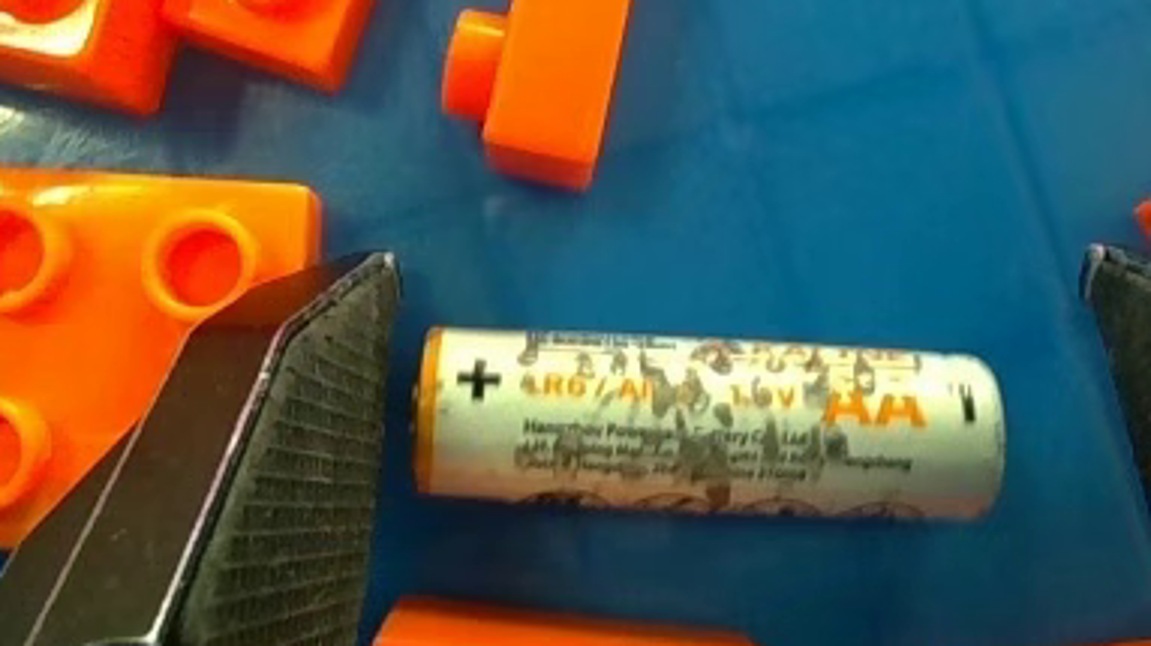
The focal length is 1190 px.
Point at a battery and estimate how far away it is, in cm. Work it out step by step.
Pixel: (707, 425)
Opposite edges: (415, 412), (1006, 438)
Apparent size = √((1006 − 415)² + (438 − 412)²) = 592 px
Actual size ≈ 4.9 cm
Depth = focal length × actual size ÷ apparent size = 1190 × 4.9 ÷ 592 = 9.8 cm
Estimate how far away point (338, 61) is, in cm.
10.7
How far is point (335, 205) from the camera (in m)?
0.110
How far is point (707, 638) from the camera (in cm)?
10.1
